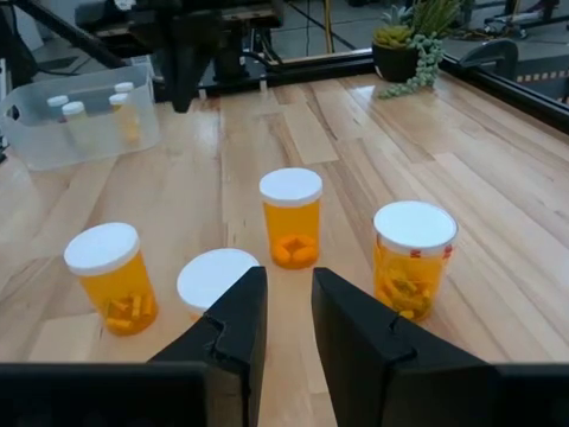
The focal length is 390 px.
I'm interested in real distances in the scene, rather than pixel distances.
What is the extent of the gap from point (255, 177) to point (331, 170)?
8.4 cm

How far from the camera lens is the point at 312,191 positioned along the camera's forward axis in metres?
0.267

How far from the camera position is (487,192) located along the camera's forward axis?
0.377m

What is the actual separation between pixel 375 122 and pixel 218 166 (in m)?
0.227

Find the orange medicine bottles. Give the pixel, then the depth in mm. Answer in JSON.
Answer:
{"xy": [293, 220], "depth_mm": 272}

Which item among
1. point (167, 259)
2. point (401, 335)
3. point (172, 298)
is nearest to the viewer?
point (401, 335)

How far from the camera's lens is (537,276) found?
0.284m

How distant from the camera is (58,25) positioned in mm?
577

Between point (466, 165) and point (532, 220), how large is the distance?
4.04 inches

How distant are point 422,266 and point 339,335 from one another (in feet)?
0.498

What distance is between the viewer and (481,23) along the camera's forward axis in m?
4.923

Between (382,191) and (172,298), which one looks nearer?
(172,298)

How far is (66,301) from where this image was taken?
278 mm

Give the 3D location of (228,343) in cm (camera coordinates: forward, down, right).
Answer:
(6.3, 2.2, -0.9)

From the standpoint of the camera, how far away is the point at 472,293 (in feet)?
0.889

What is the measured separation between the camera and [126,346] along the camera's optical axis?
245 millimetres

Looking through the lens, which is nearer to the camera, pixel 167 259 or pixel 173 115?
pixel 167 259

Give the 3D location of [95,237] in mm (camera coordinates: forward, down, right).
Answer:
(236, 16, -121)
